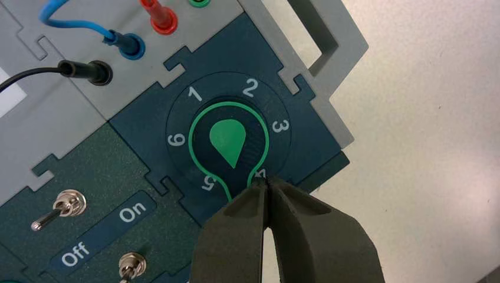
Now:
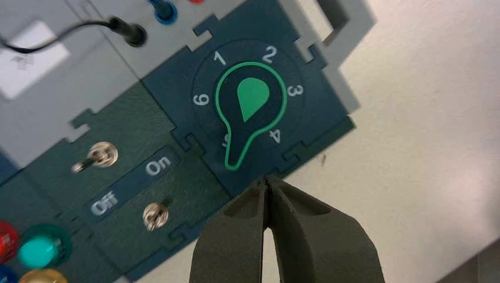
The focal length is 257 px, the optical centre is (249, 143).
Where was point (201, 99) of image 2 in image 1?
[176, 139]
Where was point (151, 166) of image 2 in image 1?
[125, 213]
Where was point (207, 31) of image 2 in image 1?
[179, 65]
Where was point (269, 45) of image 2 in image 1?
[250, 77]
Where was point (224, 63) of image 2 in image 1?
[200, 99]
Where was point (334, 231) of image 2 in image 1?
on the gripper
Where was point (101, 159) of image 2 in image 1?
[67, 209]
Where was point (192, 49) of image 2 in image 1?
[164, 85]
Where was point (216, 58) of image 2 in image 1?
[191, 93]
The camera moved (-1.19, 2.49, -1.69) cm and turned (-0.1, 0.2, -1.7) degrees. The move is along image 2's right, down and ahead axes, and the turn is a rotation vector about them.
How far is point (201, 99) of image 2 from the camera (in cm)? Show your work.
Same point in image 1: (176, 139)
Lens distortion: small
With the camera's turn undone = (176, 139) rotated by (0.1, -0.2, 1.7) degrees = (175, 136)
Parallax in y = 136 - 99 = 37 px
Pixels from centre = 136 - 143 = -7 px
Depth = (focal length × move down - pixels from centre × move ahead) / parallax = (257 × 2.49 - (-7) × (-1.69)) / 37 = (639.93 - 11.83) / 37 = 628.1 / 37 = 17.0 cm
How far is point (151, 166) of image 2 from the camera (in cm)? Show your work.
Same point in image 1: (125, 213)
Lens distortion: small
With the camera's turn undone = (125, 213) rotated by (0.1, -0.2, 1.7) degrees = (122, 209)
Parallax in y = 209 - 166 = 43 px
Pixels from centre = 209 - 143 = 66 px
Depth = (focal length × move down - pixels from centre × move ahead) / parallax = (257 × 2.49 - 66 × (-1.69)) / 43 = (639.93 - (-111.54)) / 43 = 751.47 / 43 = 17.5 cm
